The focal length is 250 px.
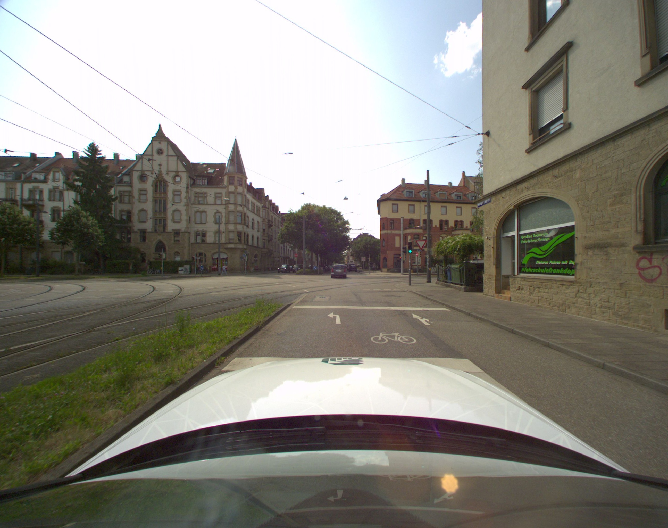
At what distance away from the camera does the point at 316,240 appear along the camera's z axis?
140 feet

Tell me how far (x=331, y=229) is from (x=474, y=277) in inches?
1283

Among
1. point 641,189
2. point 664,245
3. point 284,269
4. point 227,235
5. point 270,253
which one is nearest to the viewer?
point 664,245

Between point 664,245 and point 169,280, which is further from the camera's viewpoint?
point 169,280

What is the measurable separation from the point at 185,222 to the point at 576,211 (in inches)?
1994

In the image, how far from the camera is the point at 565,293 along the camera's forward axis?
7373 mm

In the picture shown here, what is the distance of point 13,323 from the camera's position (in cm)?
647

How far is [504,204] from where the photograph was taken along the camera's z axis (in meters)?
10.1

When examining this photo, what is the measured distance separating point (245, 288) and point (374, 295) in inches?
328

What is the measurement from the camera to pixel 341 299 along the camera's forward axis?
1082 cm

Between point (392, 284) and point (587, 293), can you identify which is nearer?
point (587, 293)

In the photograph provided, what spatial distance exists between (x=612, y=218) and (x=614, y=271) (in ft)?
4.17

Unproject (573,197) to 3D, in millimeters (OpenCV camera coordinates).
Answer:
(6672, -1818, 7116)

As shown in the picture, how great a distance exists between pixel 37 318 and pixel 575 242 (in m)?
15.3

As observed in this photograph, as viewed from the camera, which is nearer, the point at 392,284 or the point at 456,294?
the point at 456,294

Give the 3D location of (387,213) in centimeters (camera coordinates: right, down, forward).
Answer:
(966, -967, 4972)

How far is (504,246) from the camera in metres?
10.8

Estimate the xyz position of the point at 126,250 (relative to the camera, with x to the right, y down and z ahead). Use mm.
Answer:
(-35379, -2001, 41585)

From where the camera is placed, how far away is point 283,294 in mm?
12281

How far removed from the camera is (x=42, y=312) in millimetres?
8004

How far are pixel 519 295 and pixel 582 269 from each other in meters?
2.62

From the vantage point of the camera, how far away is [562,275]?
7796mm

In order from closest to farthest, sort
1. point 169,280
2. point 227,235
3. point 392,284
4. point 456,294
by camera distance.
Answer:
point 456,294
point 392,284
point 169,280
point 227,235
